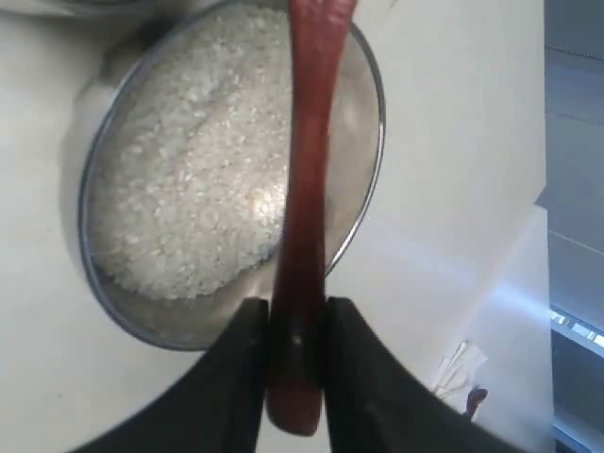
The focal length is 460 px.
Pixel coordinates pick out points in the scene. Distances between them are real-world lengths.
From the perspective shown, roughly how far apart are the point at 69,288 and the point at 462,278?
1.482 ft

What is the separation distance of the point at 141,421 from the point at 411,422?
38 mm

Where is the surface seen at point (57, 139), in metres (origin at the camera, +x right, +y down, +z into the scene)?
(-0.093, -0.026, 0.179)

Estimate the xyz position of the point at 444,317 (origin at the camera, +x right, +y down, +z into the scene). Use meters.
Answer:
(0.171, 0.131, 0.553)

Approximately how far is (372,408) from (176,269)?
13.3cm

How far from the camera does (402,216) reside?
1.291 ft

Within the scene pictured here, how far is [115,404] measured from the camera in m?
0.250

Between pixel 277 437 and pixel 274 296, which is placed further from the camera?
pixel 277 437

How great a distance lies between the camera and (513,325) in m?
0.782

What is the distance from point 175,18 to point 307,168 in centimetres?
6.4

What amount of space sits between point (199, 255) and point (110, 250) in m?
0.039

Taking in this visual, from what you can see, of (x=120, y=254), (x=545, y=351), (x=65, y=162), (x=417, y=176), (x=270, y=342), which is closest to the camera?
(x=270, y=342)

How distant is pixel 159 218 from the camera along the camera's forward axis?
175 mm

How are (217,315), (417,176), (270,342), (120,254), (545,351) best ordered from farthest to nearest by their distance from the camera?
(545,351) → (417,176) → (217,315) → (120,254) → (270,342)

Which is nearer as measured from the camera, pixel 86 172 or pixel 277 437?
pixel 86 172

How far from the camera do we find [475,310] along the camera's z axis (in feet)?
2.032

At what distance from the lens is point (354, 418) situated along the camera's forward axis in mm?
72

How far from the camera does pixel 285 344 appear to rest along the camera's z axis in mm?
105

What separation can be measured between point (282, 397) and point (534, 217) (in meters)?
0.629

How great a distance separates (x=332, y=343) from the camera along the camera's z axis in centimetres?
9.7

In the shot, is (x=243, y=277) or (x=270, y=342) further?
(x=243, y=277)

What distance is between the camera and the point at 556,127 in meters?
0.906

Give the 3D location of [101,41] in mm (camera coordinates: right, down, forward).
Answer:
(-75, -62, 176)
